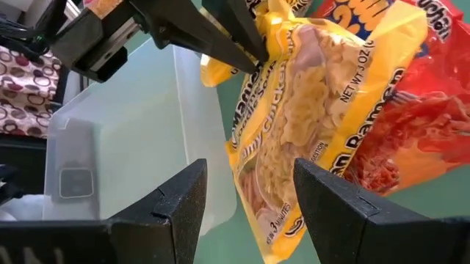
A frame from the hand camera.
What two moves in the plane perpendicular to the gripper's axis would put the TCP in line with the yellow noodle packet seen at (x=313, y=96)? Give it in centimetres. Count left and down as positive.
-3.1, -2.9

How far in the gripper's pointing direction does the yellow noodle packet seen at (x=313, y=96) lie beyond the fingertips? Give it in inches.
1.0

